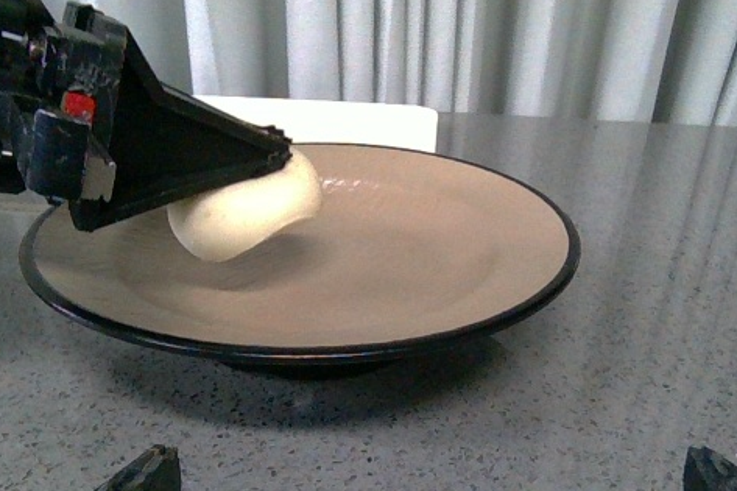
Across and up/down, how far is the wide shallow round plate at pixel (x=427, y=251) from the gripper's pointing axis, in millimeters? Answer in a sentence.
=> The in-plane displacement from the gripper axis to the wide shallow round plate at pixel (x=427, y=251) amounts to 19 mm to the right and 48 mm down.
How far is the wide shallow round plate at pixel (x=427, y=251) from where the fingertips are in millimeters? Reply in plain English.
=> Distance from the fingertips to the wide shallow round plate at pixel (x=427, y=251): 205 mm.
